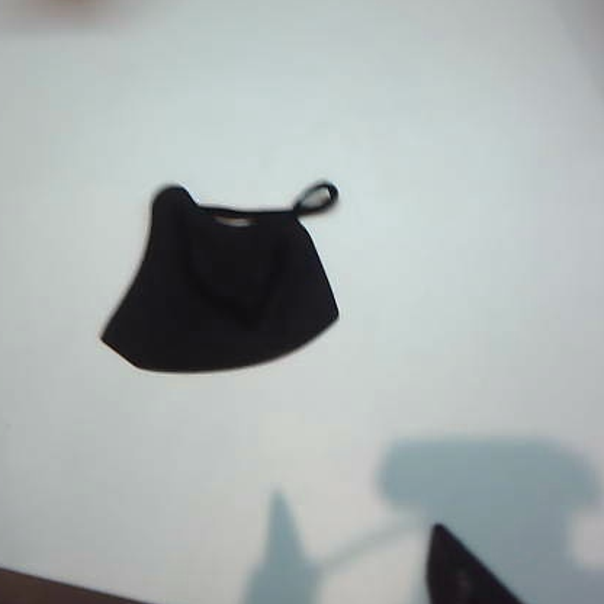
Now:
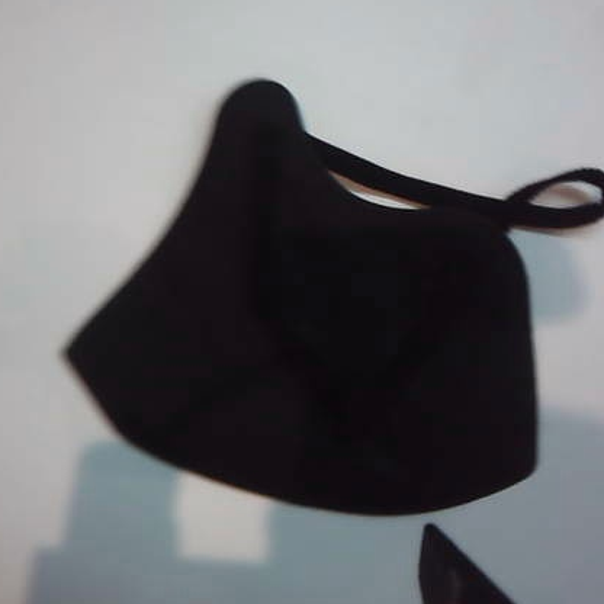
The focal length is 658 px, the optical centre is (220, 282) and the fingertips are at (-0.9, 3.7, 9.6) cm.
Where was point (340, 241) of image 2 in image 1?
[223, 245]
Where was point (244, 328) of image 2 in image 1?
[188, 297]
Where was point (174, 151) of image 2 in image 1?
[134, 229]
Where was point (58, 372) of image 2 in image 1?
[101, 349]
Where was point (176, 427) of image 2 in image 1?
[165, 353]
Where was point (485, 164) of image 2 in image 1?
[278, 194]
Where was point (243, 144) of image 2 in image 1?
[167, 215]
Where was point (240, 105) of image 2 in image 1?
[162, 200]
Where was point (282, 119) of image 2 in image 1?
[183, 200]
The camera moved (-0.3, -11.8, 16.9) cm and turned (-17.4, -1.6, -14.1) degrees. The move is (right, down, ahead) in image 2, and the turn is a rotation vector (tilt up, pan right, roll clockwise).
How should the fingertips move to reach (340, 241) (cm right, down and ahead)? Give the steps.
Match in image 1: (223, 245)
Lens distortion: small
Without the rotation = (223, 245) rotated by (17.4, 1.6, 14.1) degrees = (277, 41)
Shift in y = 41 − 241 = -200 px
Pixels from centre = 41 − 282 = -241 px
Depth = (focal length × move down − pixels from centre × move ahead) / shift = (658 × (-11.8) − (-241) × 16.9) / (-200) = (-7764.4 − (-4072.9)) / (-200) = -3691.5 / (-200) = 18.5 cm
Right of the camera = (x − centre x) × depth / focal length = (340 − 220) × 18.5 / 658 = 3.4 cm
Down from the camera = (y − centre y) × depth / focal length = (241 − 282) × 18.5 / 658 = -1.2 cm
Offset = (right, down, depth) − fingertips = (3.4, -1.2, 18.5) − (-0.9, 3.7, 9.6) = (4.3, -4.9, 8.9) cm
Between the fingers? no
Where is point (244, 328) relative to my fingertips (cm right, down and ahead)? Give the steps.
Match in image 1: (188, 297)
Lens distortion: small
Without the rotation = (188, 297) rotated by (17.4, 1.6, 14.1) degrees = (228, 88)
Shift in y = 88 − 328 = -240 px
Pixels from centre = 88 − 282 = -194 px
Depth = (focal length × move down − pixels from centre × move ahead) / shift = (658 × (-11.8) − (-194) × 16.9) / (-240) = (-7764.4 − (-3278.6)) / (-240) = -4485.8 / (-240) = 18.7 cm
Right of the camera = (x − centre x) × depth / focal length = (244 − 220) × 18.7 / 658 = 0.7 cm
Down from the camera = (y − centre y) × depth / focal length = (328 − 282) × 18.7 / 658 = 1.3 cm
Offset = (right, down, depth) − fingertips = (0.7, 1.3, 18.7) − (-0.9, 3.7, 9.6) = (1.6, -2.4, 9.1) cm
Between the fingers? no
